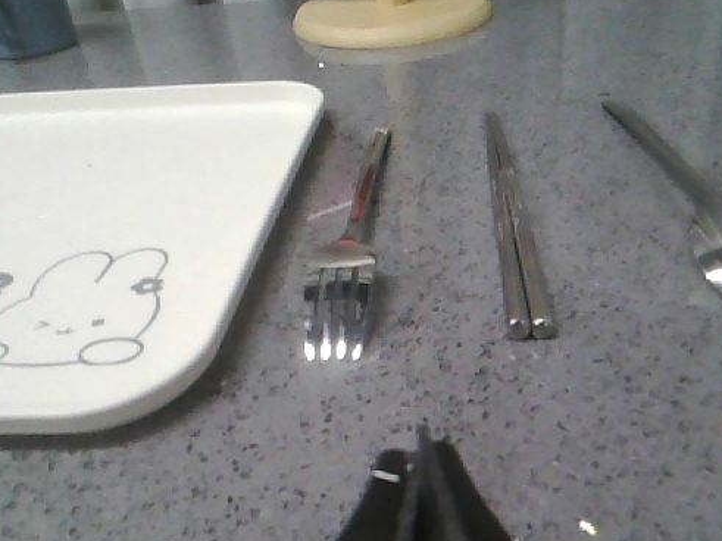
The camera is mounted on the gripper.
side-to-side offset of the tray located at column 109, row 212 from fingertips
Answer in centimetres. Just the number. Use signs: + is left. 13
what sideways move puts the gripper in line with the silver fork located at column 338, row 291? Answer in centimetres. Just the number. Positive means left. 3
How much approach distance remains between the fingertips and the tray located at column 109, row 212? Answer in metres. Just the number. 0.21
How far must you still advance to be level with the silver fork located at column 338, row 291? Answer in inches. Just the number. 5
